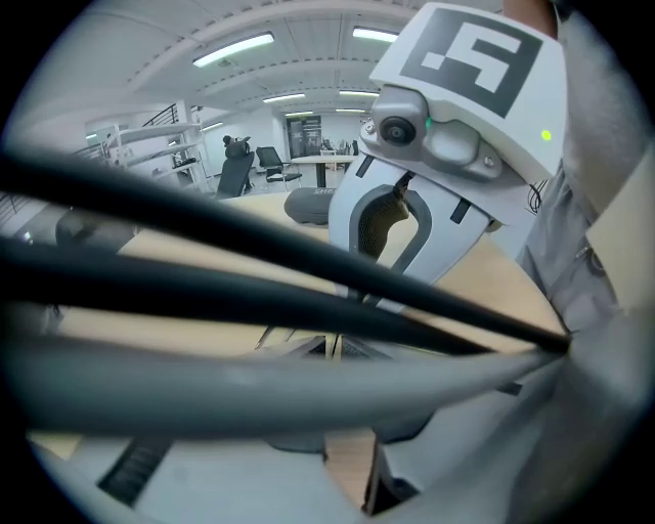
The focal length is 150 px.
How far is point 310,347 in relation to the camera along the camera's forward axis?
0.080 metres
